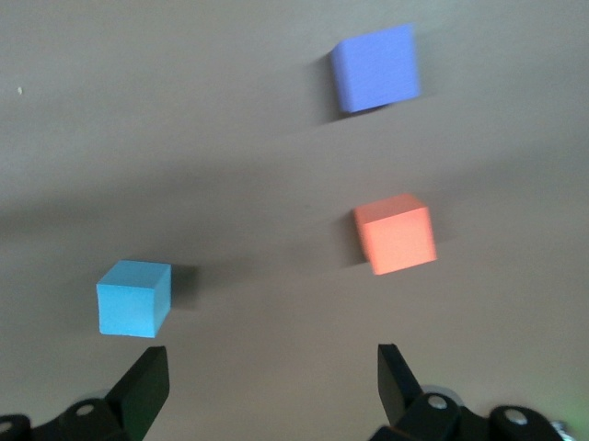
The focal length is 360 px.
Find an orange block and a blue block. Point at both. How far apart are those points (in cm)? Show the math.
Orange block: pixel (395, 234), depth ≈ 35.5 cm
Blue block: pixel (133, 299), depth ≈ 36.4 cm
Offset across the image ≈ 27.4 cm
Depth offset = 36.4 − 35.5 = 0.9 cm
Straight-line distance = √(offset across the image² + depth offset²) = √(27.4² + 0.9²) = 27.4 cm
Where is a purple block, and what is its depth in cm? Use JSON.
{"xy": [375, 67], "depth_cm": 29.9}
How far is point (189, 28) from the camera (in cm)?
34.1
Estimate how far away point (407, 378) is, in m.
0.119
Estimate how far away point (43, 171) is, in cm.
37.8
